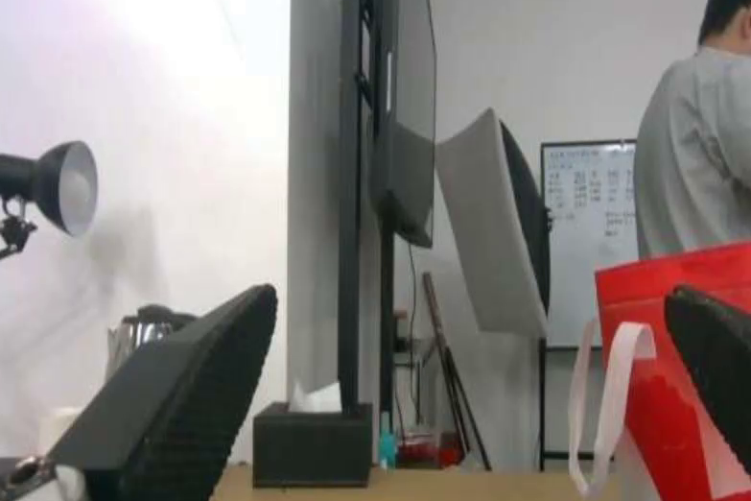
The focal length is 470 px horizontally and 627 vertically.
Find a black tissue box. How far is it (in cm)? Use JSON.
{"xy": [316, 450], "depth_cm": 81.9}
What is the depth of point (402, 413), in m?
2.098
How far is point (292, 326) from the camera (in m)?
0.957
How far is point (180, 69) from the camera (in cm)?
93.6
